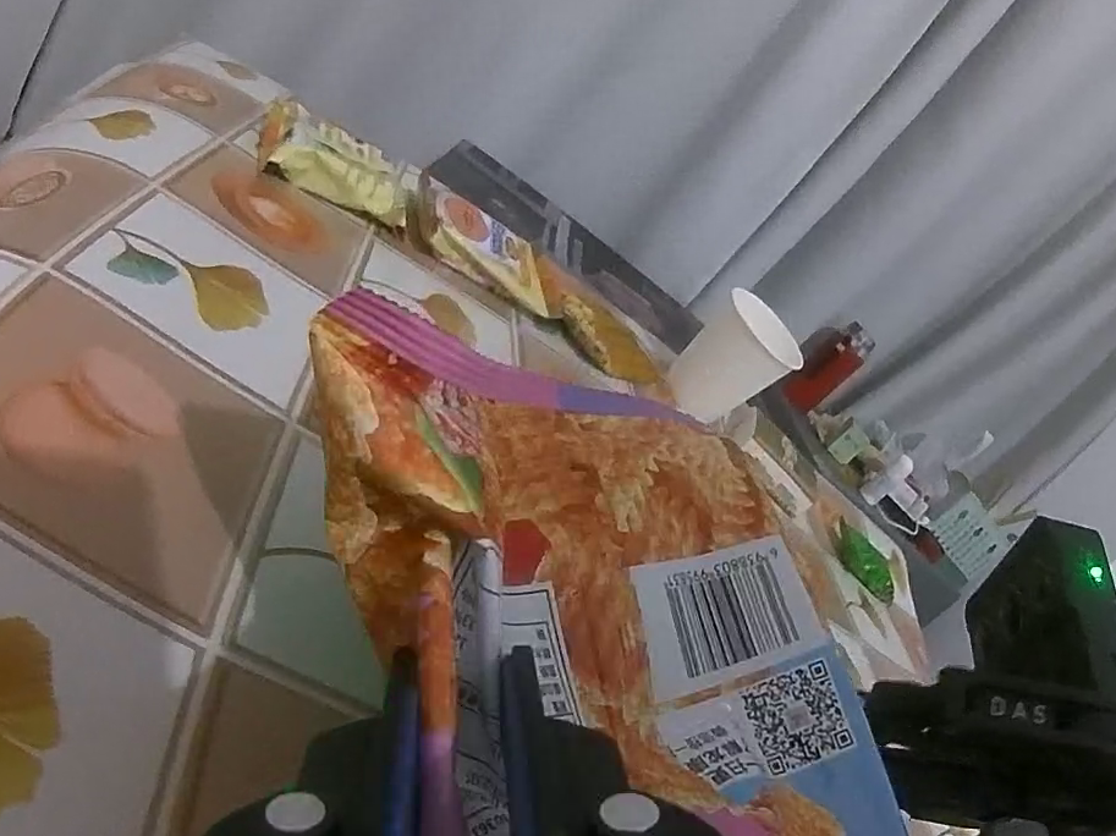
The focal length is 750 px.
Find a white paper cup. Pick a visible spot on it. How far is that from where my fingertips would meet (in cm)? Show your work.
Where the fingertips would meet: at (464, 684), depth ≈ 13.1 cm
White paper cup: at (742, 351), depth ≈ 47.8 cm
Ahead = object depth − fingertip depth = 47.8 − 13.1 = 34.7 cm
Right of the fingertips ≈ 18.7 cm
Down from the fingertips ≈ -12.7 cm
Straight-line distance = √(ahead² + right² + down²) = √(34.7² + 18.7² + (-12.7)²) = 41.4 cm
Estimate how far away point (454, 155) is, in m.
0.85
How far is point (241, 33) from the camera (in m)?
0.93
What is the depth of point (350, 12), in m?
0.92
